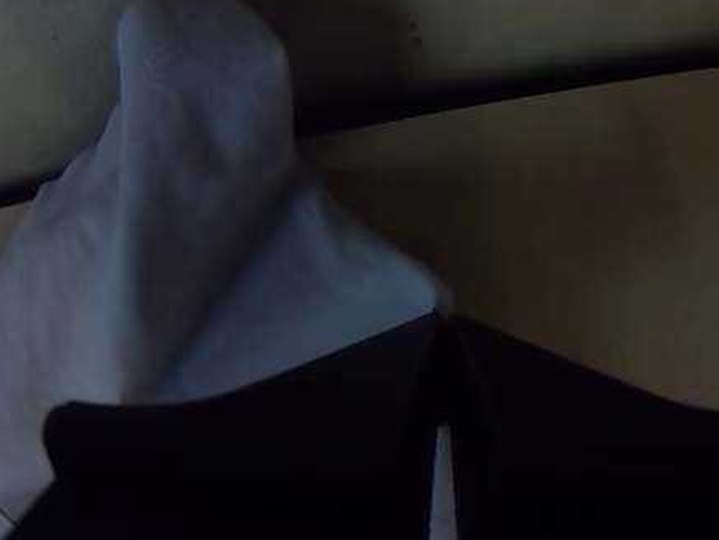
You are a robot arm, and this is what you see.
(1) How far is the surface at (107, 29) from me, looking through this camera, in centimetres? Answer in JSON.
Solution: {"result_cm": 12.5}
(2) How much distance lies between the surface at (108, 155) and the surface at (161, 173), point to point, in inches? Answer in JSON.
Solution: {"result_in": 1.1}
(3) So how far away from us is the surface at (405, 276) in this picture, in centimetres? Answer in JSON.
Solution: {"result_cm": 12.5}
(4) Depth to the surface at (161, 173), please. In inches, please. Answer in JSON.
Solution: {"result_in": 4.7}
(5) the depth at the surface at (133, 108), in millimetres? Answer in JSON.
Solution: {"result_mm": 116}
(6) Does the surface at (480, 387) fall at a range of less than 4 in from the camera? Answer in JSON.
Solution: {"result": true}
